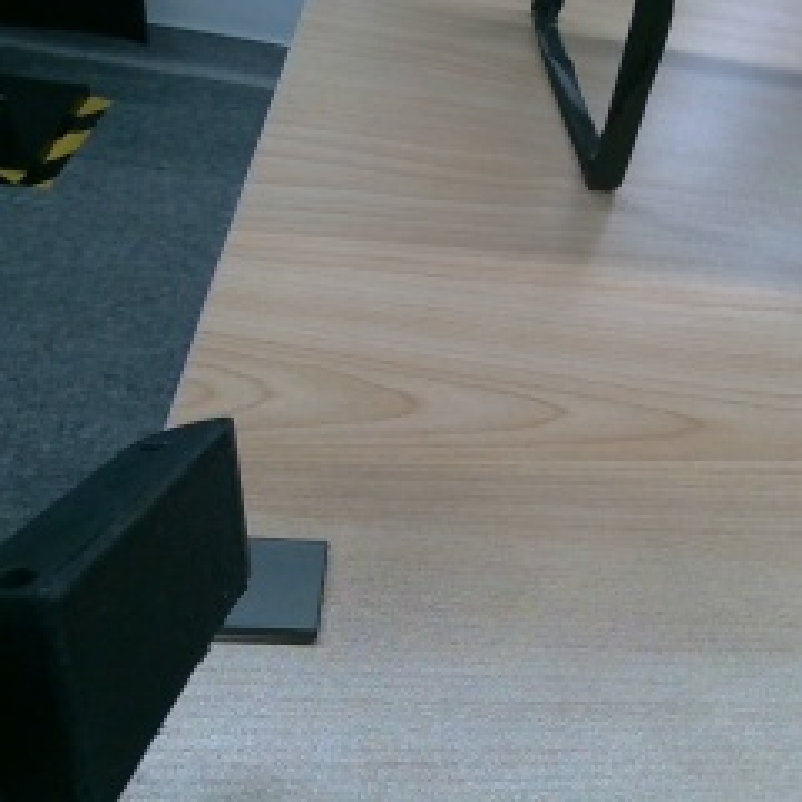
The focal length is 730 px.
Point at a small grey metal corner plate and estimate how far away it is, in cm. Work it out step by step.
Position in the image: (279, 589)
Endpoints: (267, 644), (277, 538)
Apparent size = sqrt((277 - 267)^2 + (644 - 538)^2) = 106 px
Real size: about 2.4 cm
Depth = focal length * real size / apparent size = 730 * 2.4 / 106 = 16.5 cm
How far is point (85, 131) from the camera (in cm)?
159.7
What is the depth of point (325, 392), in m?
0.209
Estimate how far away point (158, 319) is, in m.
1.237
